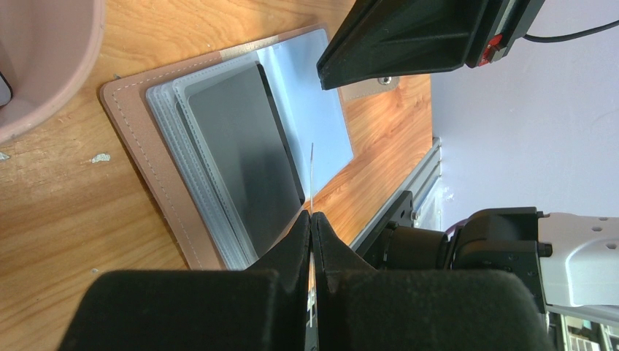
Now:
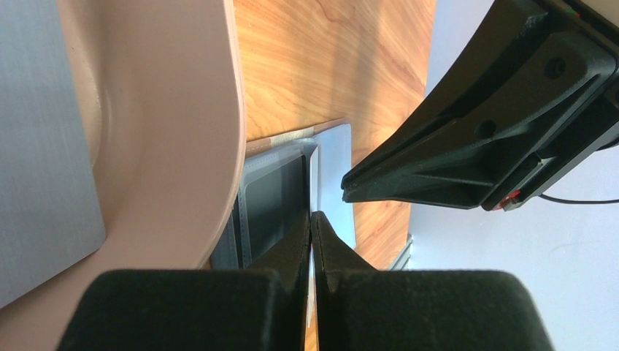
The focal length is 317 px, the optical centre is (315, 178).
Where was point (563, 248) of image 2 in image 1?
[607, 117]
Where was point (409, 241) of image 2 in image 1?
[437, 144]
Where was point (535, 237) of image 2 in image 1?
[574, 112]
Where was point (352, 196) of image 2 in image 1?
[328, 80]
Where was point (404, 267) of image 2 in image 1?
[435, 171]
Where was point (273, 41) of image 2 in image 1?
out of view
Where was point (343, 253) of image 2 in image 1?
on the gripper
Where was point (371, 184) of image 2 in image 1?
[343, 65]
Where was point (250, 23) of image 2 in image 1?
out of view
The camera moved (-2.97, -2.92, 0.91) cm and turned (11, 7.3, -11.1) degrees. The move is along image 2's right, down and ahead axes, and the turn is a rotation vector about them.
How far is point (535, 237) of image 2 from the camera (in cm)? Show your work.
Match in image 1: (574, 112)
Lens distortion: small
With the camera's turn undone = (574, 112) rotated by (-11, -7.3, 11.1) degrees = (513, 219)
Parallax in x = 513 − 535 = -22 px
Pixels from centre = 513 − 315 = 198 px
Depth = (focal length × move right − pixels from centre × move ahead) / parallax = (317 × (-2.97) − 198 × 0.91) / (-22) = (-941.49 − 180.18) / (-22) = -1121.67 / (-22) = 51.0 cm
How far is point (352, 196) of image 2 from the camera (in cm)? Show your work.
Match in image 1: (328, 80)
Lens distortion: small
With the camera's turn undone = (328, 80) rotated by (-11, -7.3, 11.1) degrees = (300, 144)
Parallax in x = 300 − 352 = -52 px
Pixels from centre = 300 − 315 = -15 px
Depth = (focal length × move right − pixels from centre × move ahead) / parallax = (317 × (-2.97) − (-15) × 0.91) / (-52) = (-941.49 − (-13.65)) / (-52) = -927.84 / (-52) = 17.8 cm
